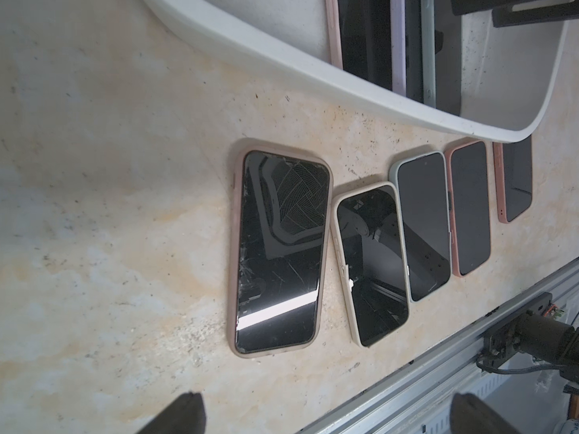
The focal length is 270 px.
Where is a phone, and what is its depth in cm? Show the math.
Pixel: (282, 188)
Opposite edges: (269, 353), (286, 150)
Apparent size = √((286 - 269)² + (353 - 150)²) = 204 px
Actual size ≈ 15.3 cm
Distance from the camera = focal length × actual size / apparent size = 270 × 15.3 / 204 = 20.2 cm
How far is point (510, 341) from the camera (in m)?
0.42
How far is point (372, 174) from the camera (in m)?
0.26
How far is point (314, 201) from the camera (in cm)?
22.2
